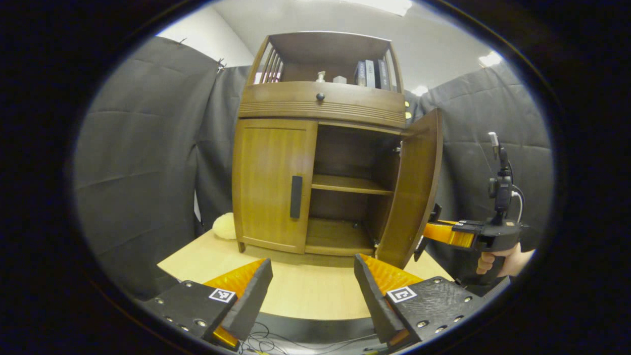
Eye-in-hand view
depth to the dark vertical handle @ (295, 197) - 40.8 cm.
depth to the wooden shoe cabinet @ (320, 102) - 36.6 cm.
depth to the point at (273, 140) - 39.1 cm.
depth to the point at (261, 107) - 37.2 cm.
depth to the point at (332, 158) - 69.4 cm.
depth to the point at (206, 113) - 74.0 cm.
